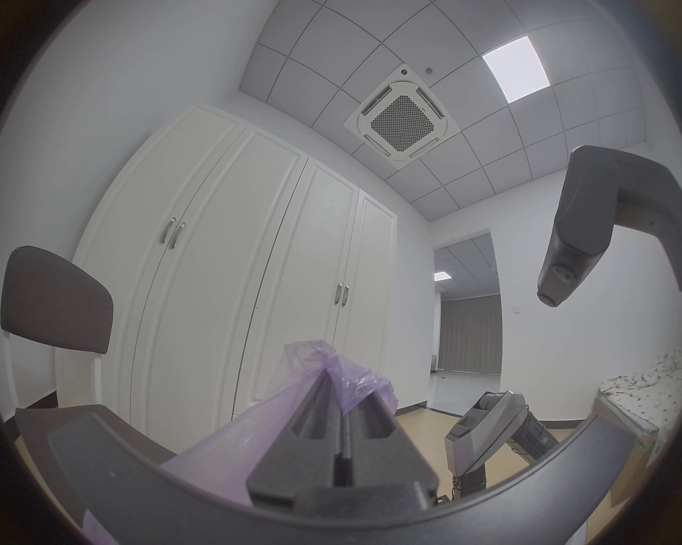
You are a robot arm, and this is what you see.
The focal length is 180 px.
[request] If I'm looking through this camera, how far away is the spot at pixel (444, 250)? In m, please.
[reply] 3.69
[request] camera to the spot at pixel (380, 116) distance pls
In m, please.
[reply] 1.51
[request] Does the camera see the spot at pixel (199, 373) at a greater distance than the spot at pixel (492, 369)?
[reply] no
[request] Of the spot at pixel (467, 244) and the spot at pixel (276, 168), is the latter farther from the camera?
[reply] no
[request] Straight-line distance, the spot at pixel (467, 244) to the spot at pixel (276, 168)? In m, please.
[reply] 3.81
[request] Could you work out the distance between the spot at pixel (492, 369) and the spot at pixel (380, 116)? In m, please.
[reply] 7.07
